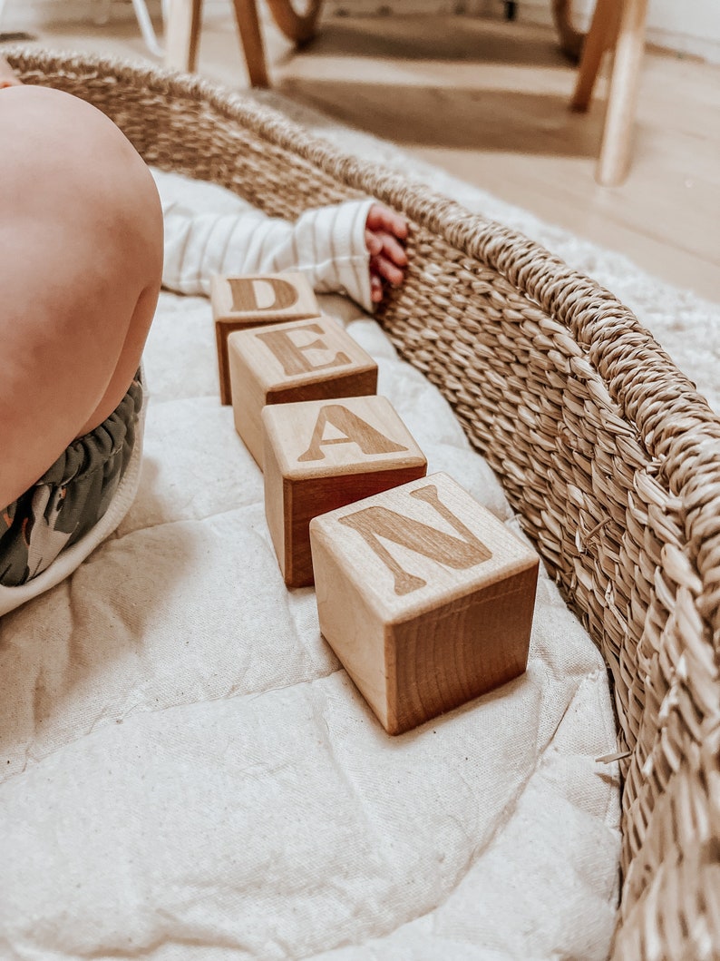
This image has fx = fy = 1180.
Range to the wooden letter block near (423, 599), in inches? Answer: 10.3 in.
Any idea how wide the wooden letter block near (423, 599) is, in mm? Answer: That'd be about 52 mm.
